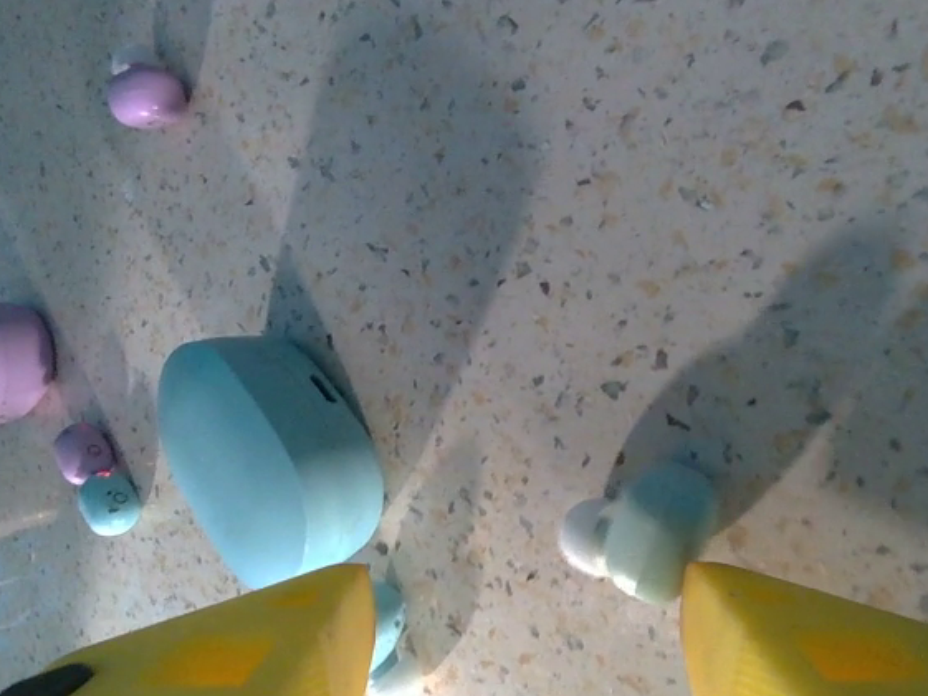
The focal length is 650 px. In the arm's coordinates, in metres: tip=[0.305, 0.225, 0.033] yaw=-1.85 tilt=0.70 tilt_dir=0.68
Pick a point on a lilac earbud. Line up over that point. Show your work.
Lilac earbud: pixel (81, 448)
Spot straight below the gripper: (593, 553)
Gap right in the picture ≈ -0.188 m
Gap up in the picture ≈ -0.003 m
Picture right, in the arm's axes = (cos(yaw), sin(yaw)) = (cos(-1.85), sin(-1.85)) = (-0.276, -0.961)
Picture up, in the arm's axes = (-sin(yaw), cos(yaw)) = (0.961, -0.276)
Move = gap right × picture right + gap up × picture up = -0.188 × (-0.276, -0.961) + (-0.003) × (0.961, -0.276) = (0.049, 0.181) m
New position = tip + move = (0.305, 0.225) + (0.049, 0.181) = (0.354, 0.406) m
Length of the move = √(0.049² + 0.181²) = 0.188 m
Lined up already (within 0.02 m)? 0.188 ≥ 0.02, so no
